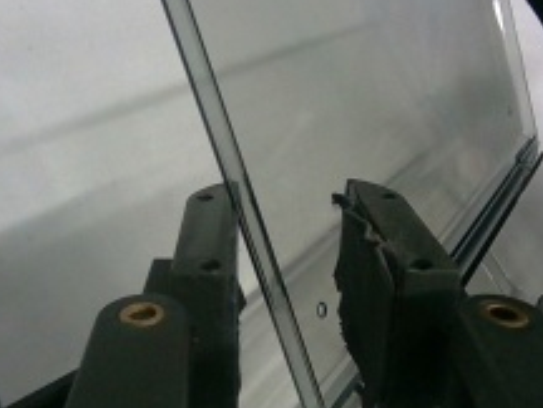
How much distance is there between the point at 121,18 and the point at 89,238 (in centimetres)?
7.5

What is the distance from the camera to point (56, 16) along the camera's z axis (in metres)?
0.152

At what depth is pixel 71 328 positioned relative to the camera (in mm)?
121

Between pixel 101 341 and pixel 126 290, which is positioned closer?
pixel 101 341

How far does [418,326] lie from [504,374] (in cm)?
1.7

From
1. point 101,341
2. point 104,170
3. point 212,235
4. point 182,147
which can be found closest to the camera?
point 101,341

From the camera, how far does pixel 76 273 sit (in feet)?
0.416

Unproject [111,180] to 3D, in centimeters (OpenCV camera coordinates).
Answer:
(-4.3, -0.6, 14.3)

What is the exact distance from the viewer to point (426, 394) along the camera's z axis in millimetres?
82

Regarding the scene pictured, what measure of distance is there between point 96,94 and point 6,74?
0.96 inches

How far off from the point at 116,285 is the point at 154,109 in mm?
57

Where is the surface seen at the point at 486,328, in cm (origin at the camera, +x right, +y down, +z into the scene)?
(2.7, 1.6, 7.0)

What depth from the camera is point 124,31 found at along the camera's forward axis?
167 millimetres

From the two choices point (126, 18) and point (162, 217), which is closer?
point (162, 217)

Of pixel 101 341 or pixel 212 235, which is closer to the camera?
pixel 101 341

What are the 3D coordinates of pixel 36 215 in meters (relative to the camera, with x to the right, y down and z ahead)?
(-0.056, 0.003, 0.126)

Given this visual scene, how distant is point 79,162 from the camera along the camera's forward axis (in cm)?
13.9

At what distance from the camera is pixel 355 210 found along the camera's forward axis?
0.102 m

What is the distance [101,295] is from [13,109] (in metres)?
0.051

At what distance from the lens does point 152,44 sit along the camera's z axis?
17.2 centimetres

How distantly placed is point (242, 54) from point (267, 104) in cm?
1.4

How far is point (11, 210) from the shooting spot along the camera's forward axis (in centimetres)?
12.2

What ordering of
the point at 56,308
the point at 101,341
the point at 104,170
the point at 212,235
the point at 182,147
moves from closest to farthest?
the point at 101,341, the point at 212,235, the point at 56,308, the point at 104,170, the point at 182,147
